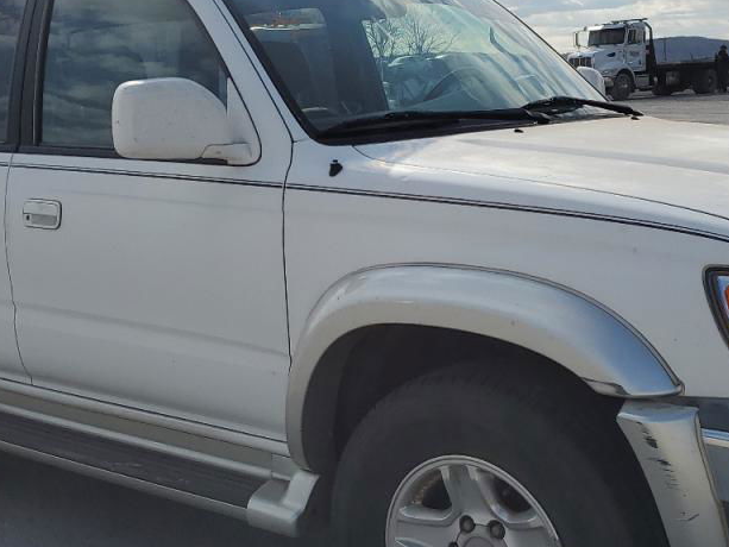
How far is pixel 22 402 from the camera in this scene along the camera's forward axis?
4.42 meters

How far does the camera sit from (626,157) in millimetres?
3250

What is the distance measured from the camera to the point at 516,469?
2.92 m

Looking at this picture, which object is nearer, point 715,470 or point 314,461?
point 715,470

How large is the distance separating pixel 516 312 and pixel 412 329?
0.51m

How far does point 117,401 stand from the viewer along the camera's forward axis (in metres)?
4.01

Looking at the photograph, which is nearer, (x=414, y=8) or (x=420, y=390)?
(x=420, y=390)

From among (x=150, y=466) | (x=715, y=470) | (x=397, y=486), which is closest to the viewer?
(x=715, y=470)

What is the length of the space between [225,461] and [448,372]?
93 centimetres

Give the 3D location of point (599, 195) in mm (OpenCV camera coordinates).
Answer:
(520, -172, 2876)

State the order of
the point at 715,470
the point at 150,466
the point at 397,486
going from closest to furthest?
the point at 715,470, the point at 397,486, the point at 150,466

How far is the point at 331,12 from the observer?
12.9 feet

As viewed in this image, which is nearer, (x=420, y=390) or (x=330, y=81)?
(x=420, y=390)

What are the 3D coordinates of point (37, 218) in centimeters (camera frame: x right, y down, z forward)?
(-102, -17, 411)

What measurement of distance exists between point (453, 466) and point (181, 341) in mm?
1012

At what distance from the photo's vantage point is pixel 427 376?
3126mm

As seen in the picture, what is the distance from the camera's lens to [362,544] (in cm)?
326

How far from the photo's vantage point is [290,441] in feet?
11.4

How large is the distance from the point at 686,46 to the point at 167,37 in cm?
3861

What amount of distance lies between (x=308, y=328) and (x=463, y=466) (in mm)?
555

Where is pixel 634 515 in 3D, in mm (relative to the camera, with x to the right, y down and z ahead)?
(591, 529, 2819)

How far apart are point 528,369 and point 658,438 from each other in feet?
1.36

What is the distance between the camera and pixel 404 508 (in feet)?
10.5
